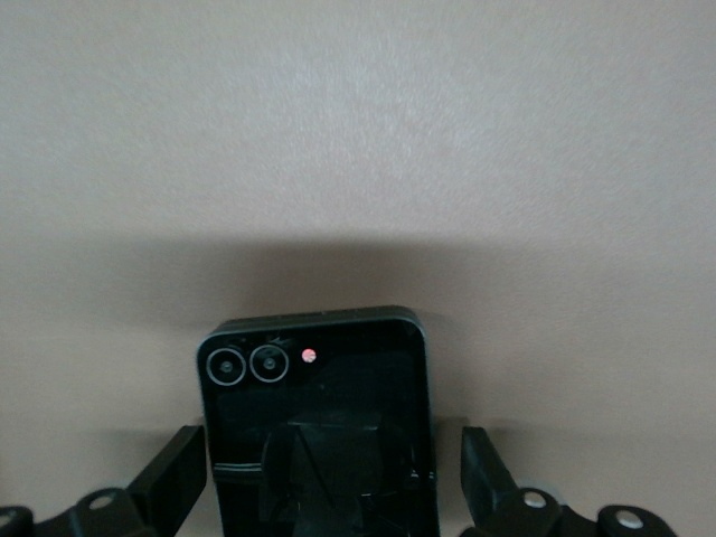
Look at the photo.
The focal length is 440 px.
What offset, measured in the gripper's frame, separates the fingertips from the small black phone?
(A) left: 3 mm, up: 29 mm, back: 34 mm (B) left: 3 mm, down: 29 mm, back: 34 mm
A
